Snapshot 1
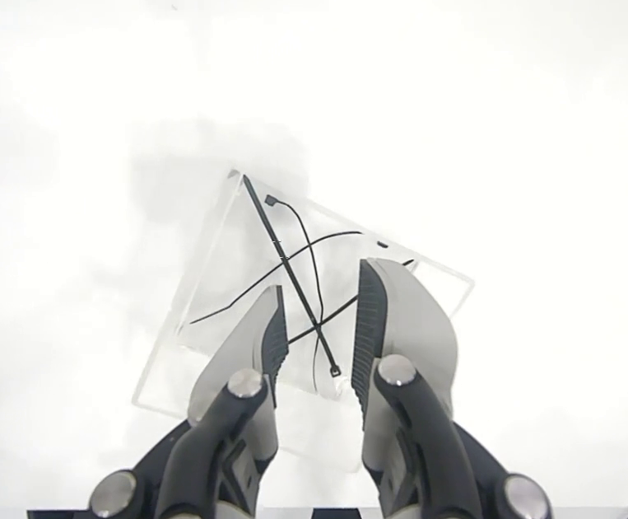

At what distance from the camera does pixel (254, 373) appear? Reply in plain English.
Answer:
It's 0.091 m away.
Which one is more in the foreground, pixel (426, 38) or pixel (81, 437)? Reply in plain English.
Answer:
I'd say pixel (426, 38).
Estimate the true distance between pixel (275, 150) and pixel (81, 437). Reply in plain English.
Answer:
Around 0.167 m, point to point.
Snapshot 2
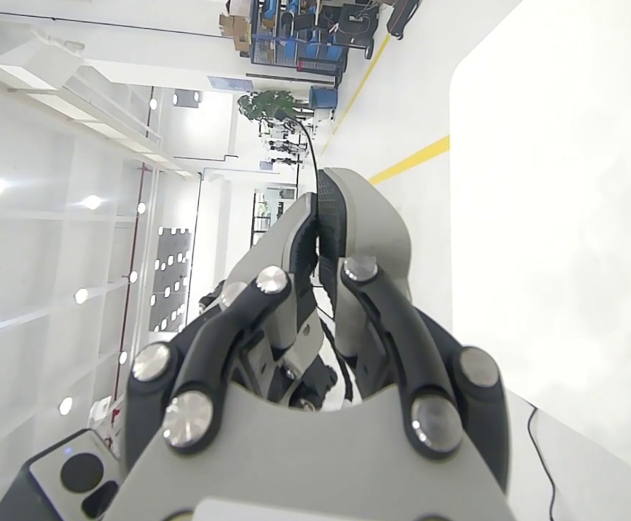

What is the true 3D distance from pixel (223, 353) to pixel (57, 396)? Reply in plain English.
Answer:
Somewhere around 7.543 m.
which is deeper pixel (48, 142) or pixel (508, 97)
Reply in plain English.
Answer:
Farther: pixel (48, 142)
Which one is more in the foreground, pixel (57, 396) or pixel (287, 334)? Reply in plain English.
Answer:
That's pixel (287, 334).
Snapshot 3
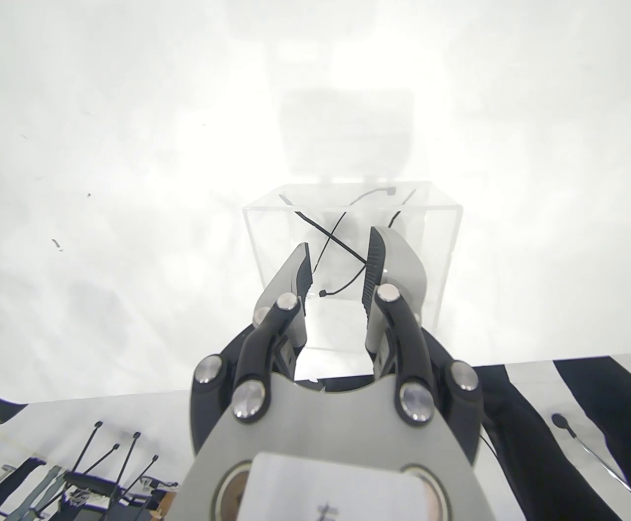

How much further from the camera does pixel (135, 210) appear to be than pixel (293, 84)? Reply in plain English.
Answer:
Looks like 0.052 m.
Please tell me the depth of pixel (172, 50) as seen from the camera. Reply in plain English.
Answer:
Roughly 0.110 m.
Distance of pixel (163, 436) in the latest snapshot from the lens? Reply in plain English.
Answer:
2.194 m.
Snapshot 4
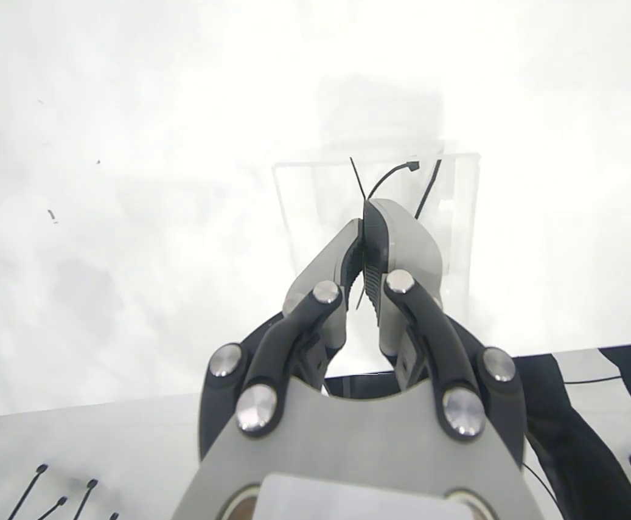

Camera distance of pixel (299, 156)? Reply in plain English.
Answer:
That's 0.160 m.
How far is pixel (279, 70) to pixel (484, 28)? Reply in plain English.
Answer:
Best guess: 0.105 m.
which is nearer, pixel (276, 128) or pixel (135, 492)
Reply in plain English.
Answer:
Pixel (276, 128), I think.
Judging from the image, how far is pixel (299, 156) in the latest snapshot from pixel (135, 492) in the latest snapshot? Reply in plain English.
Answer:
The distance is about 3.332 m.
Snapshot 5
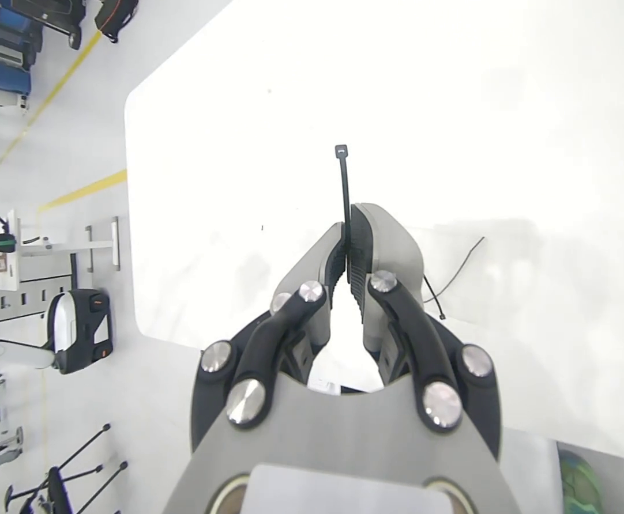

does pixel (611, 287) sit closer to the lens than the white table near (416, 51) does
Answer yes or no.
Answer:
yes
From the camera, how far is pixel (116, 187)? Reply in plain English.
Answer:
It's about 2.513 m away.
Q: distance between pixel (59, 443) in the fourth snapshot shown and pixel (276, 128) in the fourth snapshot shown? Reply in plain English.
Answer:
Around 3.267 m, point to point.
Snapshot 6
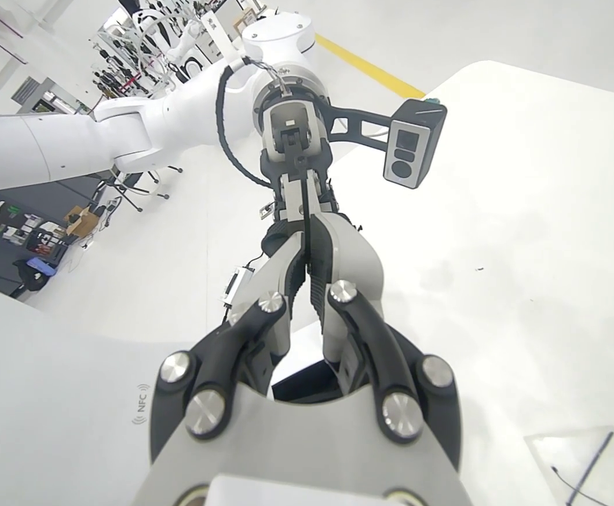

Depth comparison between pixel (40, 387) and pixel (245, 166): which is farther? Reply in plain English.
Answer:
Pixel (245, 166) is further.
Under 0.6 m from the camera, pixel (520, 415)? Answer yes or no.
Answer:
yes
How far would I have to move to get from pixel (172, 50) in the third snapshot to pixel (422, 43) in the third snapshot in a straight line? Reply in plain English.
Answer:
~0.120 m
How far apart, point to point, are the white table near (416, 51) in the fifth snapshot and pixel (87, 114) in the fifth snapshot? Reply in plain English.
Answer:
About 3.698 m.
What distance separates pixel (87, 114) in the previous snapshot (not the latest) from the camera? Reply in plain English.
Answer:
2.771 m.
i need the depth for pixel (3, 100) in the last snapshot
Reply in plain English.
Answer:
About 4.819 m from the camera.
